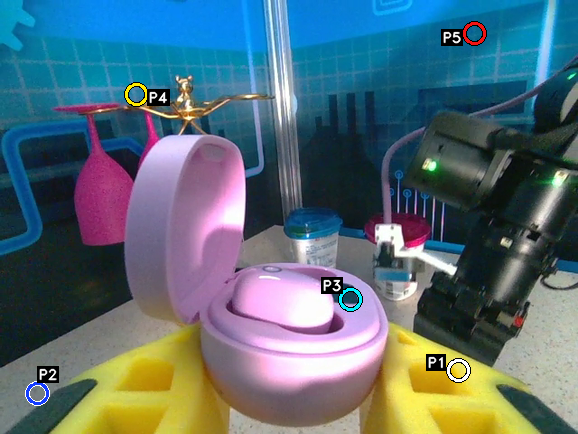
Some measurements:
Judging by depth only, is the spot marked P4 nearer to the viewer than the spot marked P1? no
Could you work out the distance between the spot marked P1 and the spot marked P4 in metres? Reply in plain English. About 0.613m, straight-line.
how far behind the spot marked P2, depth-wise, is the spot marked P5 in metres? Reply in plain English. It's 0.183m deeper.
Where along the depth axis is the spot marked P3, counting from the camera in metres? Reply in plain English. Estimated at 0.078m.
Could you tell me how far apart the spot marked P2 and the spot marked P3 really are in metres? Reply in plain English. The distance is about 0.478m.
